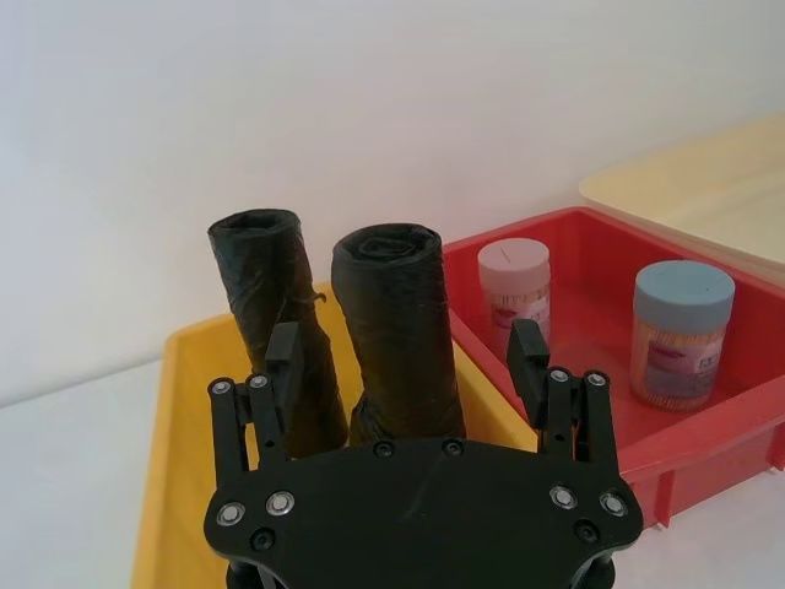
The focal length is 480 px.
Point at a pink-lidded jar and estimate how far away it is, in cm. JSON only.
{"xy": [513, 264], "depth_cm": 34.6}
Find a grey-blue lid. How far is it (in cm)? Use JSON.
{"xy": [682, 297], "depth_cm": 27.6}
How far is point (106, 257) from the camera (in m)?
0.389
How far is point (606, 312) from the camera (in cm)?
41.8
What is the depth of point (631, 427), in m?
0.310
